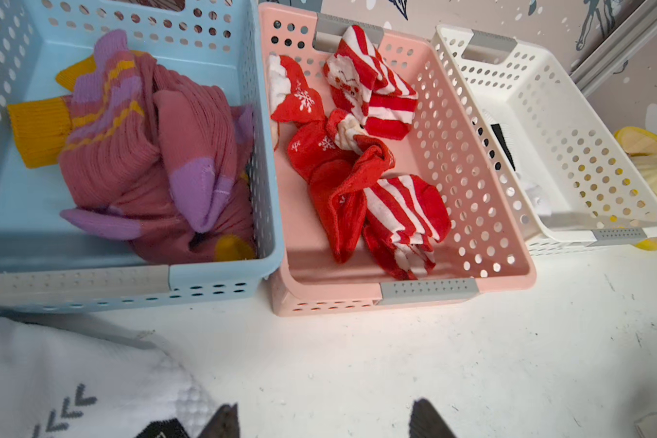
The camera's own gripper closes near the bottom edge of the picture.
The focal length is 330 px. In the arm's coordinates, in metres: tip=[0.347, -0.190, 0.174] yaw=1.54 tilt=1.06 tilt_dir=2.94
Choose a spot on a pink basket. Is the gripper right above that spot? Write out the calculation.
Pink basket: at (483, 258)
Spot straight below the gripper: (251, 435)
Error right in the picture ≈ 0.195 m
Error up in the picture ≈ 0.134 m
Picture right, in the arm's axes = (cos(yaw), sin(yaw)) = (cos(1.54), sin(1.54)) = (0.031, 1.000)
Picture up, in the arm's axes = (-sin(yaw), cos(yaw)) = (-1.000, 0.031)
Move = error right × picture right + error up × picture up = 0.195 × (0.031, 1.000) + 0.134 × (-1.000, 0.031) = (-0.128, 0.199) m
Goal = tip + move = (0.347, -0.190) + (-0.128, 0.199) = (0.219, 0.009) m
Distance to move = √((-0.128)² + 0.199²) = 0.237 m
Lined up (within 0.02 m)? 0.237 ≥ 0.02, so no
